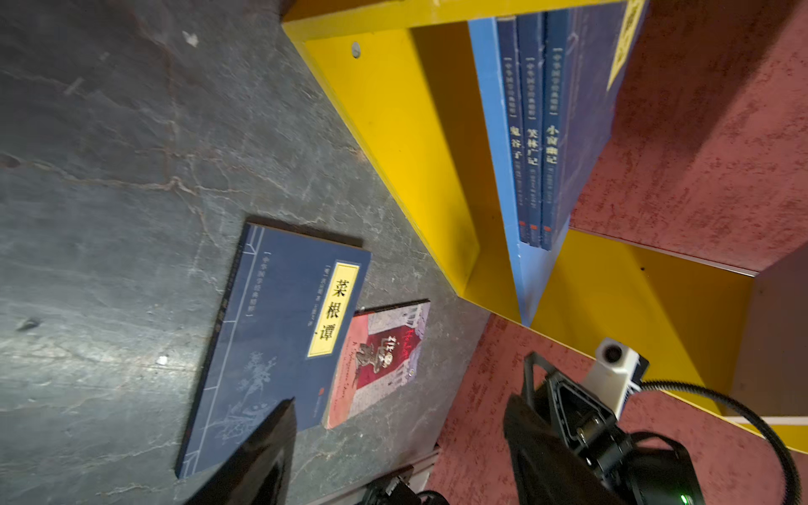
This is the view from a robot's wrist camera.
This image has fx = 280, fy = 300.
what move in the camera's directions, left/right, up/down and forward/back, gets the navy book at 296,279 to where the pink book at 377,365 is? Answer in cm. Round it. 6 to the right; 13 down; 15 forward
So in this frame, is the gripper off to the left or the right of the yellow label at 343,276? right
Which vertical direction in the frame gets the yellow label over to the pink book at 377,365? down
